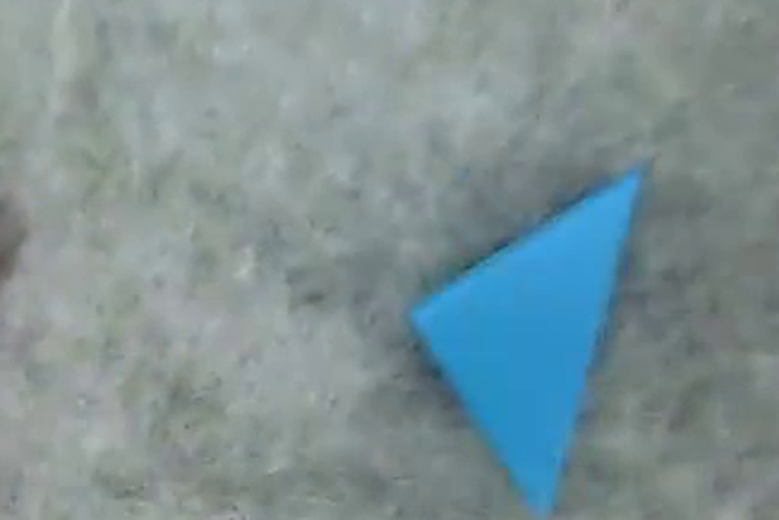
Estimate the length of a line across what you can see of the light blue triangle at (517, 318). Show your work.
Real span ≈ 2.3 cm
Edges: (433, 294), (597, 342)
Apparent span = √((597 − 433)² + (342 − 294)²) = 171 px
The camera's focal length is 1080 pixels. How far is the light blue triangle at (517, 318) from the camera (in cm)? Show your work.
Distance = focal length × real span / apparent span = 1080 × 2.3 / 171 = 14.5 cm
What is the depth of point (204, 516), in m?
0.157
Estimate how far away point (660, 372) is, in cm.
15.3
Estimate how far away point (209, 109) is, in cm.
13.9
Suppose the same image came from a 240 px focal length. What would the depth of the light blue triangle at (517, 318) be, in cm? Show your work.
Distance = focal length × real span / apparent span = 240 × 2.3 / 171 = 3.2 cm
